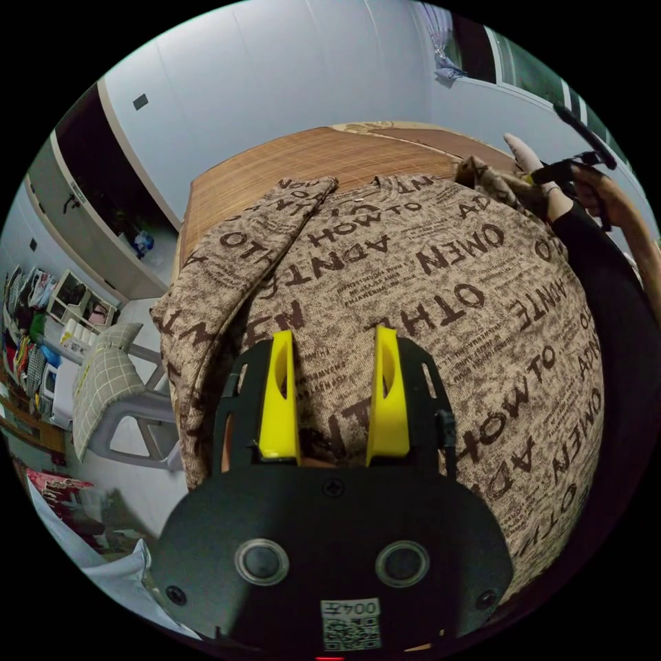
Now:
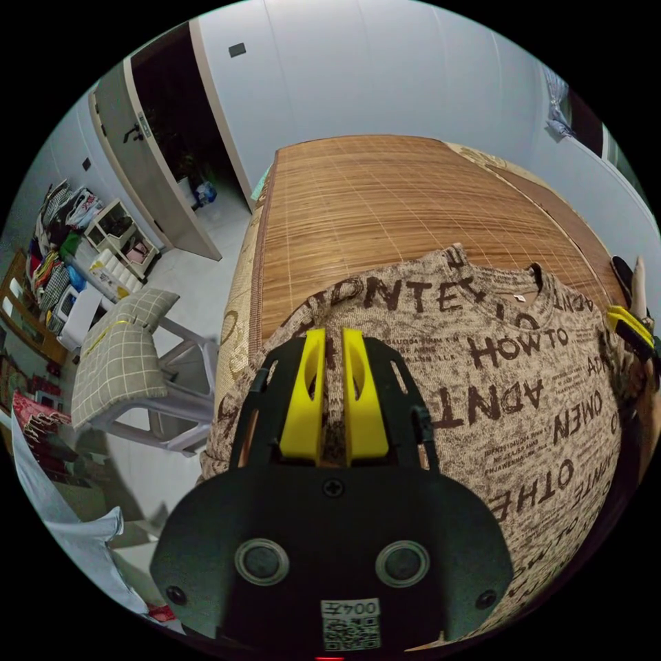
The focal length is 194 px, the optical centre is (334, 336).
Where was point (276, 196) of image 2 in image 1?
[192, 219]
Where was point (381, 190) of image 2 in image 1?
[263, 183]
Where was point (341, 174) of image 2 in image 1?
[238, 183]
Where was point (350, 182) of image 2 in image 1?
[242, 187]
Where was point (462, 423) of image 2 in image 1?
[311, 277]
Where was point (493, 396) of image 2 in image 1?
[337, 257]
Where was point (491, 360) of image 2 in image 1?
[333, 239]
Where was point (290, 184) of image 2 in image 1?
[202, 204]
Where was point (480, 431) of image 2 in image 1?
[330, 278]
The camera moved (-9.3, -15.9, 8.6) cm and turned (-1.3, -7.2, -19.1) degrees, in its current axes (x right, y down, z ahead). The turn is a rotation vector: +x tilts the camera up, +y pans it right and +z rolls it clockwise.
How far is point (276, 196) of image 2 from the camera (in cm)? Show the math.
Match in image 1: (192, 219)
Lens distortion: too large to triangulate
Estimated depth ≈ 37.0 cm
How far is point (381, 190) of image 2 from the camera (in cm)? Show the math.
Match in image 1: (263, 183)
Lens distortion: too large to triangulate
Estimated depth ≈ 34.1 cm
